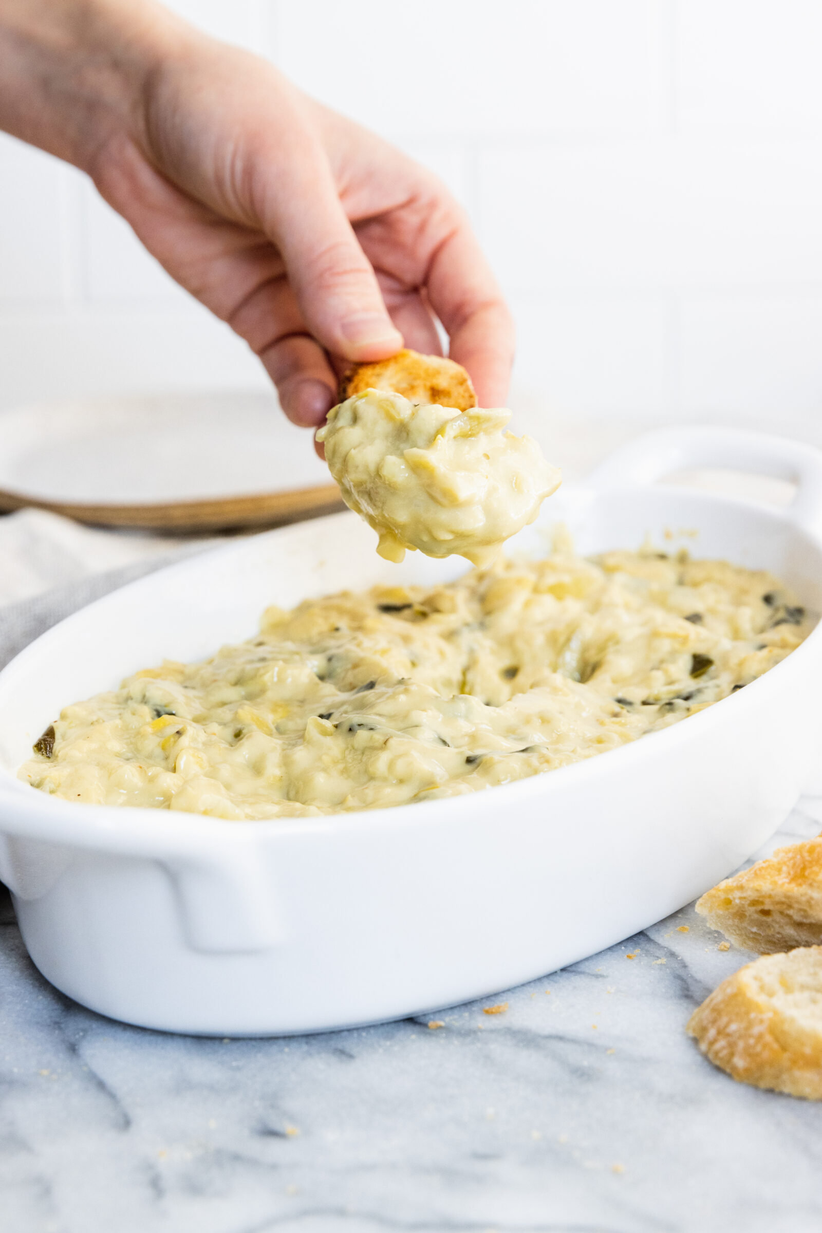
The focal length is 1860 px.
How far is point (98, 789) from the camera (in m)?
0.438
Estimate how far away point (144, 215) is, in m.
0.630
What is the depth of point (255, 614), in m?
0.556
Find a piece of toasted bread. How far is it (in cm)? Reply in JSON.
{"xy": [413, 380], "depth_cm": 51.8}
